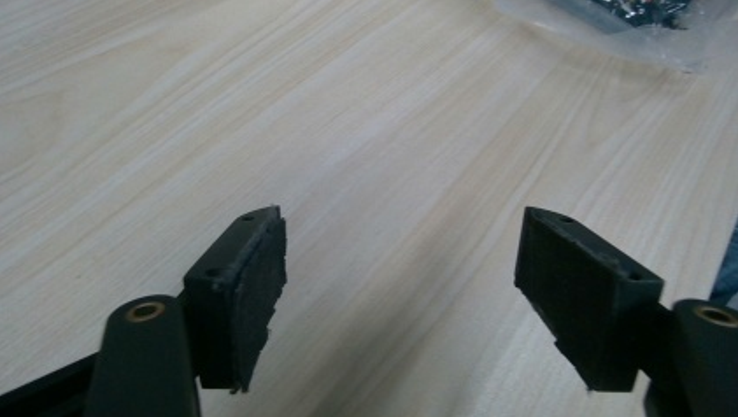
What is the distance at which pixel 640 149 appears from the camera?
184mm

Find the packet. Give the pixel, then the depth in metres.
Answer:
(628, 25), 0.217 metres

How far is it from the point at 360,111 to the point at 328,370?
11.0 centimetres

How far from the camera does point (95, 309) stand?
123 mm

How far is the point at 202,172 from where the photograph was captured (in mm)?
150

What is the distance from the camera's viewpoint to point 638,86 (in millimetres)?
205

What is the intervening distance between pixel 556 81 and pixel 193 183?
0.18 meters

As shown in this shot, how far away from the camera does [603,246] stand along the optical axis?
0.08 metres

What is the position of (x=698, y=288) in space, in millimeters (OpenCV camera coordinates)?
(133, 32, 153)

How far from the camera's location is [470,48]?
0.662 feet

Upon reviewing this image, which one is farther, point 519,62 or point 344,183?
point 519,62

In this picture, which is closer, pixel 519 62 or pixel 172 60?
pixel 172 60

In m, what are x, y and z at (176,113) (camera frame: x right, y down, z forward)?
(-0.082, -0.041, 0.161)

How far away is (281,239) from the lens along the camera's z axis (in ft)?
0.32

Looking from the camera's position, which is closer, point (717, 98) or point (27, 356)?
point (27, 356)

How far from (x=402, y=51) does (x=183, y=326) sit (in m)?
0.17

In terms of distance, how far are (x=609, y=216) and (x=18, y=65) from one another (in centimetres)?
26.2

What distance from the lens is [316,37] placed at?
191mm
